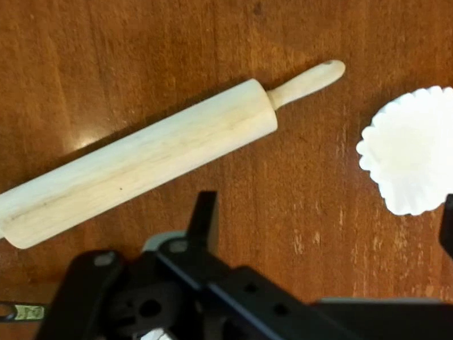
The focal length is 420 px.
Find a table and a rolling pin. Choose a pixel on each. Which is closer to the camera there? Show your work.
Table: pixel (280, 7), depth ~ 42.9 cm
Rolling pin: pixel (135, 163), depth ~ 38.4 cm
Comparison: 38.4 < 42.9
Closer: rolling pin
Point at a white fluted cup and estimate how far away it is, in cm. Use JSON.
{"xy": [423, 149], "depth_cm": 49.0}
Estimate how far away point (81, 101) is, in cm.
41.1
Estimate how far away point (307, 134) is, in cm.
47.3
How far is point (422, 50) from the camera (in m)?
0.48
